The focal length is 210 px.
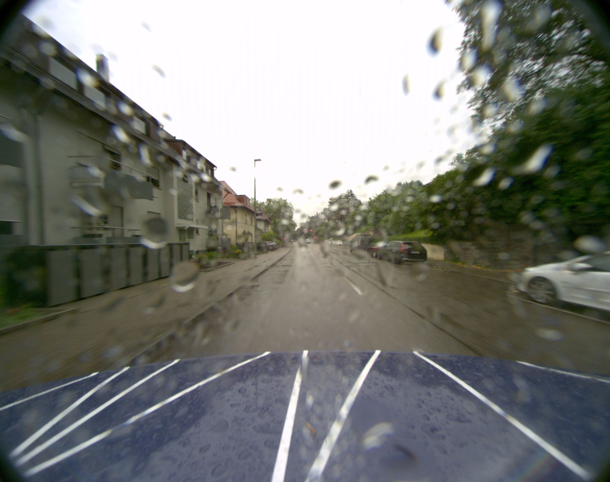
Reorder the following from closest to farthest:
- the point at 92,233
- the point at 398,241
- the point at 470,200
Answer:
the point at 92,233, the point at 470,200, the point at 398,241

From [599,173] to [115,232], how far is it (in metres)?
19.3

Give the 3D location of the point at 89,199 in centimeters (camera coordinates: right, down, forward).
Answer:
(-939, -189, 929)

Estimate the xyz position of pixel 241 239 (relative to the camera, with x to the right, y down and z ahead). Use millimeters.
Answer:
(-8989, -550, 29893)

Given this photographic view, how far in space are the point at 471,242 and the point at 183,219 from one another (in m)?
19.7

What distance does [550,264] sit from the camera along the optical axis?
1017 cm

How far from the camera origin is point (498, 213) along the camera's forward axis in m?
10.9

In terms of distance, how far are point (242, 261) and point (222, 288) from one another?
8892mm

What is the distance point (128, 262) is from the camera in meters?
6.68

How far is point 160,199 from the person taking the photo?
538 inches

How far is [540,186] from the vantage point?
922cm

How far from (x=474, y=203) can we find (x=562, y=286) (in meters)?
7.62

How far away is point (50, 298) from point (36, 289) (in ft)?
1.09

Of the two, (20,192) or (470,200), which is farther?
(470,200)

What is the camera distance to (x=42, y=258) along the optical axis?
14.9 feet

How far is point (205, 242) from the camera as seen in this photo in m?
19.5

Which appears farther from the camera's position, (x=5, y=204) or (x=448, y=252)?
(x=448, y=252)

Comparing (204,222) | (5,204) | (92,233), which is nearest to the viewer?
(5,204)

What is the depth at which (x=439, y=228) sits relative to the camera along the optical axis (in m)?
13.1

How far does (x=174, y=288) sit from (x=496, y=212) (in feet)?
49.0

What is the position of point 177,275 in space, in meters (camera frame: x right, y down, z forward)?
(-5.49, 1.36, 9.12)

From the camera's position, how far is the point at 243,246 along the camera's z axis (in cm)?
1926
